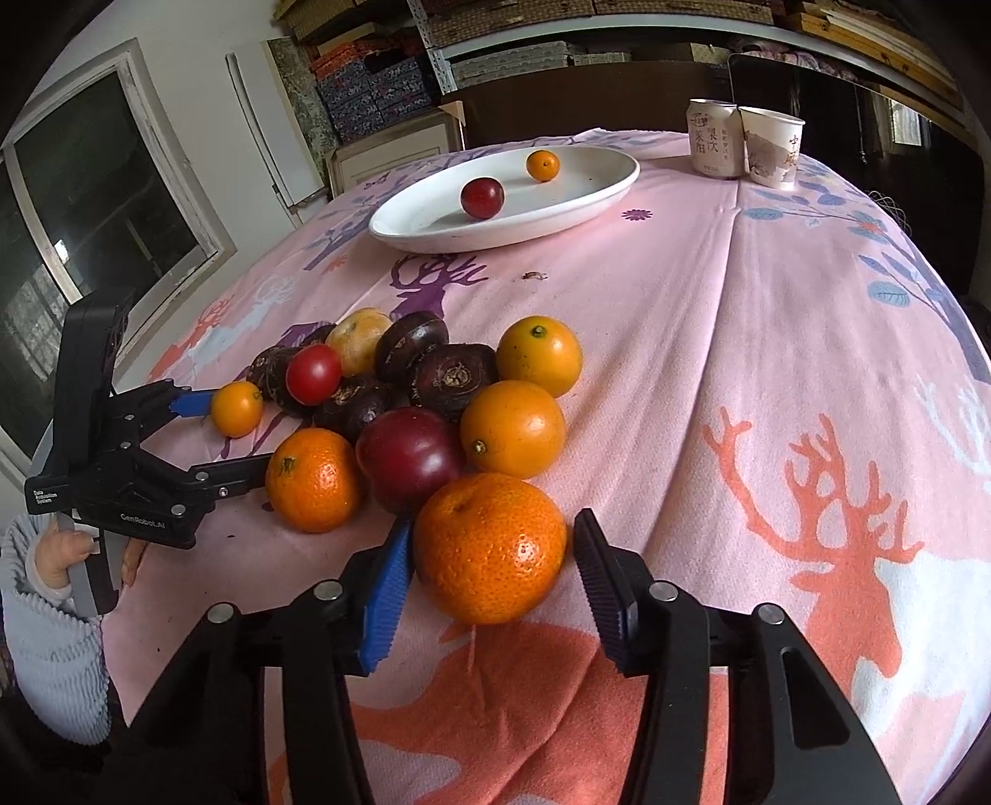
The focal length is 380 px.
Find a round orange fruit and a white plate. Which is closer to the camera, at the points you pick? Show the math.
Round orange fruit: at (490, 540), depth ≈ 9.4 cm
White plate: at (425, 219), depth ≈ 35.1 cm
Depths: 9.4 < 35.1
Answer: round orange fruit
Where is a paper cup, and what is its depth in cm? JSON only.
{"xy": [768, 171], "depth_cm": 25.1}
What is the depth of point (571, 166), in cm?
34.6
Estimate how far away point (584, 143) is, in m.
0.45
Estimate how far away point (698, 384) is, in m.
0.15
